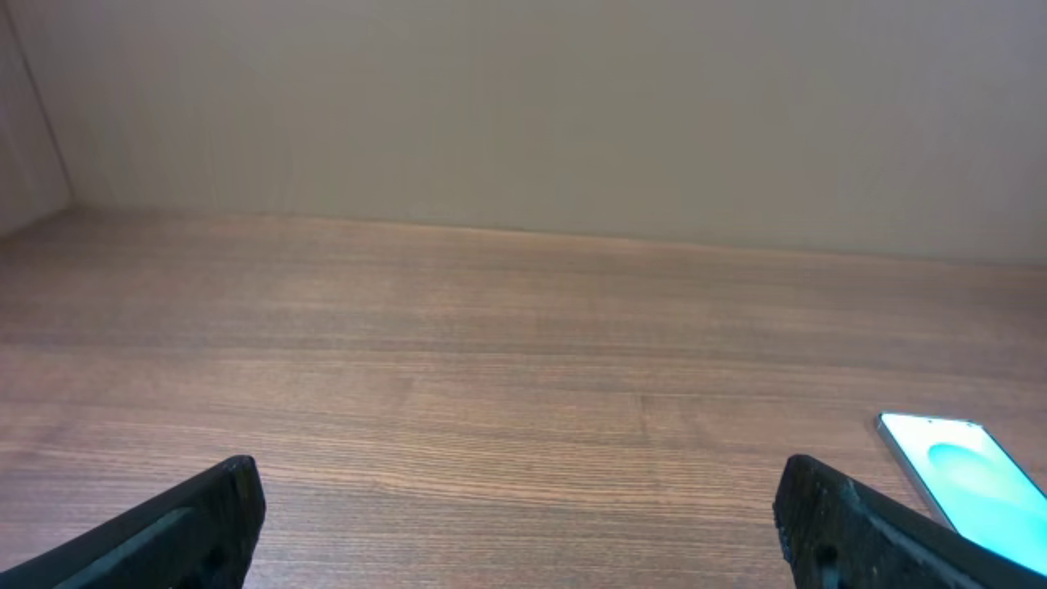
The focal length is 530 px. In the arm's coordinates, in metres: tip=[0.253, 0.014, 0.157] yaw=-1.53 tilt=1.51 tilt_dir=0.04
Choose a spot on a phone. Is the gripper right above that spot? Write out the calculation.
Phone: pixel (984, 496)
Spot straight below the gripper: below the picture
Gap right in the picture ≈ 0.289 m
Gap up in the picture ≈ 0.151 m
Picture right, in the arm's axes = (cos(yaw), sin(yaw)) = (cos(-1.53), sin(-1.53)) = (0.041, -0.999)
Picture up, in the arm's axes = (-sin(yaw), cos(yaw)) = (0.999, 0.041)
Move = gap right × picture right + gap up × picture up = 0.289 × (0.041, -0.999) + 0.151 × (0.999, 0.041) = (0.163, -0.283) m
New position = tip + move = (0.253, 0.014) + (0.163, -0.283) = (0.416, -0.269) m
Distance to move = √(0.163² + (-0.283)²) = 0.327 m
Lined up (within 0.02 m)? 0.327 ≥ 0.02, so no
